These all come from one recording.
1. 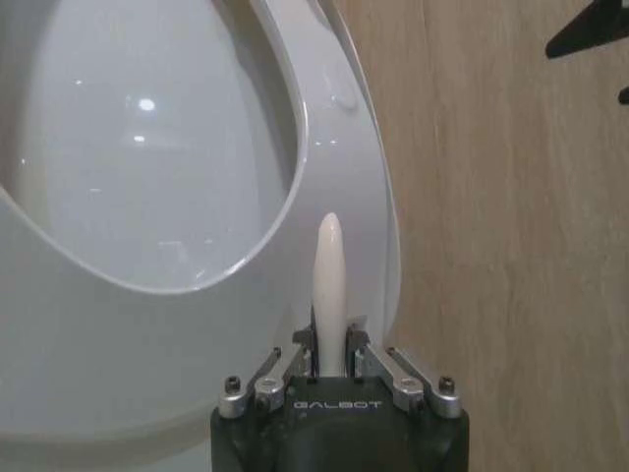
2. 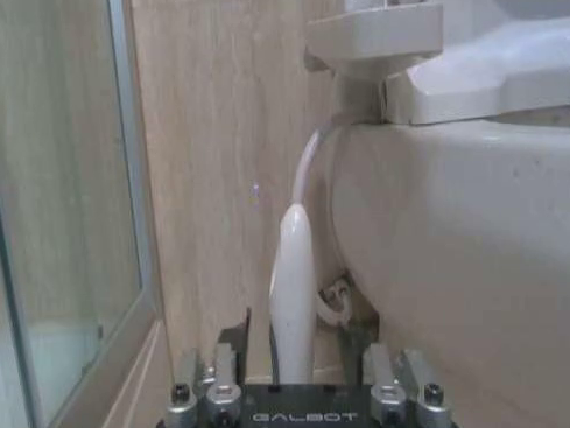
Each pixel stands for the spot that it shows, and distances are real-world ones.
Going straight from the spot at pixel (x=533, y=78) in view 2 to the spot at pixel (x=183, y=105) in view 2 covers 0.53 m.
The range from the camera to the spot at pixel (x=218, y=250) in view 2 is 0.70 m.
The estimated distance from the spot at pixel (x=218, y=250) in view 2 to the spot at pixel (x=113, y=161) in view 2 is 0.21 m.
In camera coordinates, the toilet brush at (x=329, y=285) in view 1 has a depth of 0.18 m.
